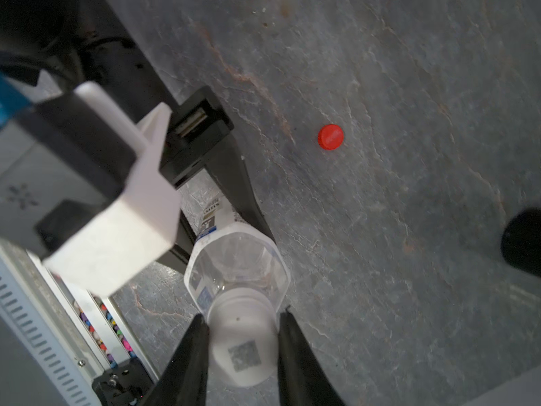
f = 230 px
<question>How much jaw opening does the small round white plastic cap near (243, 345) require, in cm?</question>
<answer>2.6cm</answer>
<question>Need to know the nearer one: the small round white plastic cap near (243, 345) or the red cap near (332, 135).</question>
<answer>The small round white plastic cap</answer>
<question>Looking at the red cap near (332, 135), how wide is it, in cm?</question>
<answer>3.1cm</answer>
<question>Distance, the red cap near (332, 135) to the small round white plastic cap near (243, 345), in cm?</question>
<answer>25.8cm</answer>
